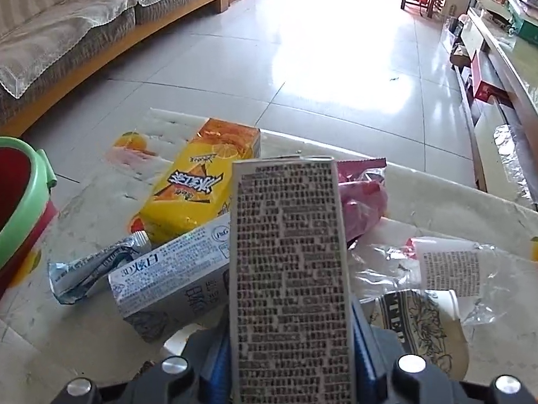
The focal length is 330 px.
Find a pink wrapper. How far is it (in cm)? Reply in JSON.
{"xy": [362, 200], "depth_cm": 22.7}
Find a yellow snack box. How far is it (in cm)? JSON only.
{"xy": [200, 183], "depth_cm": 25.5}
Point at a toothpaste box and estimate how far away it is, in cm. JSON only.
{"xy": [172, 274], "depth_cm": 19.0}
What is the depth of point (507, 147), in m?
0.71
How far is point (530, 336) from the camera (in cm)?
22.4
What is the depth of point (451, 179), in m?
1.01
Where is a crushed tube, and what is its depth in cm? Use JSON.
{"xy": [93, 264], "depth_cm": 21.3}
